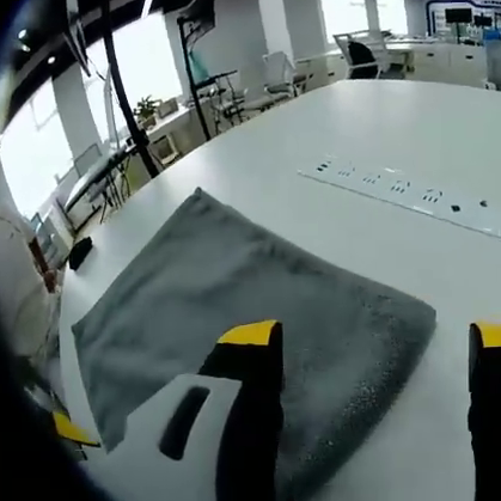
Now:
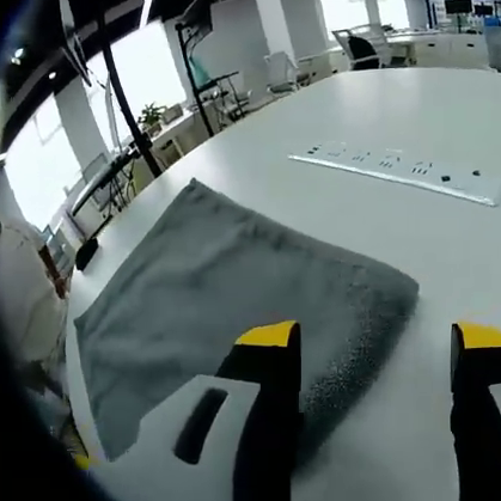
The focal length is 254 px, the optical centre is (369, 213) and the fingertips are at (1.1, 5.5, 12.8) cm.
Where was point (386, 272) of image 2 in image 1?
[409, 302]
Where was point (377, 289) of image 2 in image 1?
[401, 319]
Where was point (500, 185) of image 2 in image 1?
out of view
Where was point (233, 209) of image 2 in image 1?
[243, 225]
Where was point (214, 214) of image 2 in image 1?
[222, 228]
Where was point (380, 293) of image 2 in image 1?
[404, 322]
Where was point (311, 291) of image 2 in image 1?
[335, 318]
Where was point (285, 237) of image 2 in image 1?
[303, 261]
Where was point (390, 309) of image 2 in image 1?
[413, 336]
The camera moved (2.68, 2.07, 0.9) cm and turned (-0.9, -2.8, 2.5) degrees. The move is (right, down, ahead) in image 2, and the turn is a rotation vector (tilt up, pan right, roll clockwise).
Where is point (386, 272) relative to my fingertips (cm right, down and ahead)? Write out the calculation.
Same point in image 1: (409, 302)
Lens distortion: small
With the camera's turn undone = (409, 302) rotated by (0.9, 2.8, -2.5) degrees = (425, 296)
Shift in x = 425 - 386 = 39 px
Pixels from centre = 425 - 369 = 56 px
Depth = (focal length × move right - pixels from centre × move ahead) / shift = (254 × 2.68 - 56 × 0.9) / 39 = (680.72 - 50.4) / 39 = 630.32 / 39 = 16.2 cm
Right of the camera = (x - centre x) × depth / focal length = (386 - 369) × 16.2 / 254 = 1.1 cm
Down from the camera = (y - centre y) × depth / focal length = (272 - 213) × 16.2 / 254 = 3.8 cm
From the fingertips = (right, down, depth) - fingertips = (1.1, 3.8, 16.2) - (1.1, 5.5, 12.8) = (0.0, -1.7, 3.4) cm
Between the fingers? no
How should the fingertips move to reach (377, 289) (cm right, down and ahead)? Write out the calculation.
Same point in image 1: (401, 319)
Lens distortion: small
With the camera's turn undone = (401, 319) rotated by (0.9, 2.8, -2.5) degrees = (418, 313)
Shift in x = 418 - 377 = 41 px
Pixels from centre = 418 - 369 = 49 px
Depth = (focal length × move right - pixels from centre × move ahead) / shift = (254 × 2.68 - 49 × 0.9) / 41 = (680.72 - 44.1) / 41 = 636.62 / 41 = 15.5 cm
Right of the camera ≈ 0.5 cm
Down from the camera ≈ 4.8 cm
From the fingertips = (right, down, depth) - fingertips = (0.5, 4.8, 15.5) - (1.1, 5.5, 12.8) = (-0.6, -0.7, 2.7) cm
Between the fingers? no
